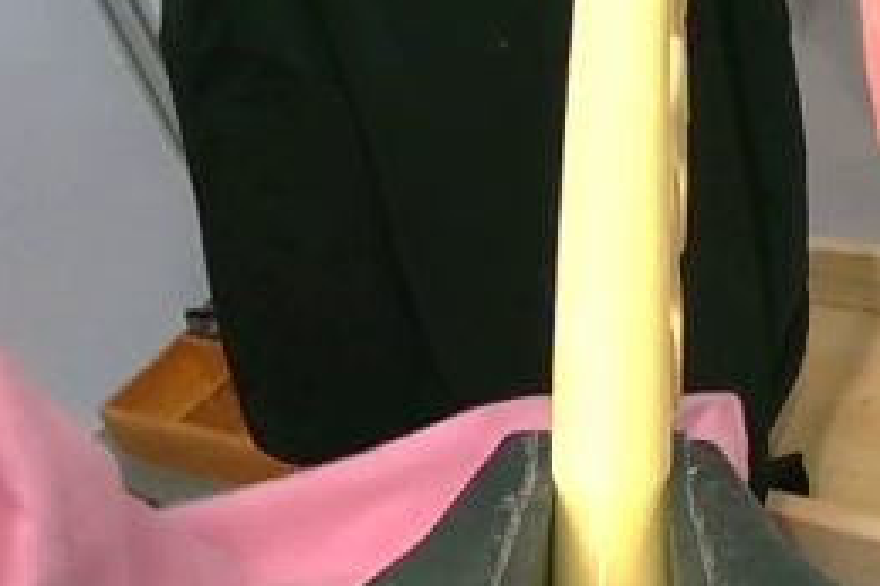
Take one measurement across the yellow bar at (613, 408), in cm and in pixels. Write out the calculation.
True size ≈ 1.1 cm
Edge pixels: (552, 407), (671, 409)
Size in pixels = sqrt((671 - 552)^2 + (409 - 407)^2) = 119 px
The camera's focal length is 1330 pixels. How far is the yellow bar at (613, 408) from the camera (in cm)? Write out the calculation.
Depth = focal length * true size / size in pixels = 1330 * 1.1 / 119 = 12.3 cm
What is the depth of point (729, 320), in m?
0.70
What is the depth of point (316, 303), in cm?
55.6
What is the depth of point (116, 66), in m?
1.11
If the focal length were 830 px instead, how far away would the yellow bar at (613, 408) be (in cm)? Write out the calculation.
Depth = focal length * true size / size in pixels = 830 * 1.1 / 119 = 7.7 cm
